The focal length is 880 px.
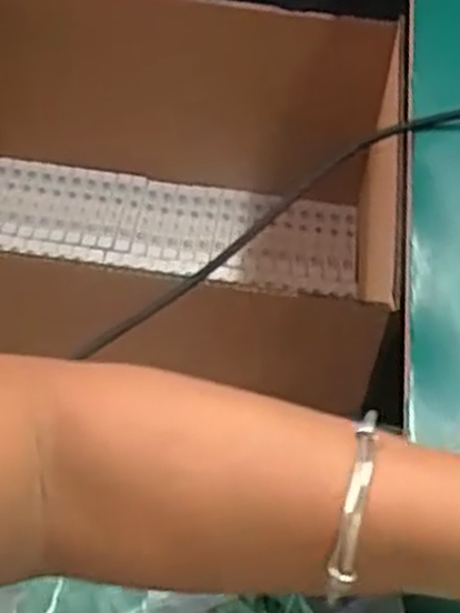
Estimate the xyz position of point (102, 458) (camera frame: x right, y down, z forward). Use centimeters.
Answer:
(-4.3, 5.1, 31.2)

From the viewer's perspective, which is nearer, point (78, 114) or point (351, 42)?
point (351, 42)

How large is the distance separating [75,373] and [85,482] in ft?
0.128

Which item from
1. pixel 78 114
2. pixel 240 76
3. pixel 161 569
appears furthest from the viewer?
pixel 78 114

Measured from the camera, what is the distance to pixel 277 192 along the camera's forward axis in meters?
1.115

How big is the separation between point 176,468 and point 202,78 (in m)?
0.742

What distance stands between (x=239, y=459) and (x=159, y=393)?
0.039 m

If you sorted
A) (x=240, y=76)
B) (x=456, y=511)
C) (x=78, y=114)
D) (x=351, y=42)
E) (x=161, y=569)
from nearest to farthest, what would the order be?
(x=456, y=511), (x=161, y=569), (x=351, y=42), (x=240, y=76), (x=78, y=114)

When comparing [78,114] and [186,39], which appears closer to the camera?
[186,39]

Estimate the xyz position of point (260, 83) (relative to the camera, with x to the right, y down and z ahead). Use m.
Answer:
(0.034, -0.248, 0.963)

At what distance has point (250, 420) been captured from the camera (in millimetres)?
307

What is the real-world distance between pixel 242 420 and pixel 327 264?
78.9 cm

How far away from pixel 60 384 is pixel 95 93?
2.553ft

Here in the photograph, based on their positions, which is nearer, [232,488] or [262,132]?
[232,488]

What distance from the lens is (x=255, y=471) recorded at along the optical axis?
0.297 metres

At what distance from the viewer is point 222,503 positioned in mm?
302

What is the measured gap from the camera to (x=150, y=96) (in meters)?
1.026

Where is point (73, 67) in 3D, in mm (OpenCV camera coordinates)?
(-181, -277, 1006)

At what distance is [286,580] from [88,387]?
0.095m

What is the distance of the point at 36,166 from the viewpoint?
1.157m

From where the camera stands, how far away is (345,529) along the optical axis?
11.40 inches

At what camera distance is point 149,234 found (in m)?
1.117

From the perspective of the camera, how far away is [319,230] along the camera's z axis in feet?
3.580
